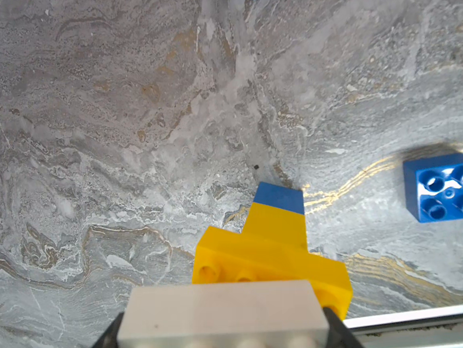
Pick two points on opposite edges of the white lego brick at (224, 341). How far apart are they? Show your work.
Real size ≈ 5.7 cm
Endpoints: (117, 341), (325, 341)
Size in pixels = 325 - 117 = 208 px
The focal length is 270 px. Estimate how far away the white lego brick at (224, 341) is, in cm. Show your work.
Distance from the camera = focal length · real size / size in pixels = 270 · 5.7 / 208 = 7.4 cm
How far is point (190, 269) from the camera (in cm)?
23.4
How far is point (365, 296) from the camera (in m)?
0.201
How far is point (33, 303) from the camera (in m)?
0.302
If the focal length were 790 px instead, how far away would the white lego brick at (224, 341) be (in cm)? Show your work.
Distance from the camera = focal length · real size / size in pixels = 790 · 5.7 / 208 = 21.6 cm
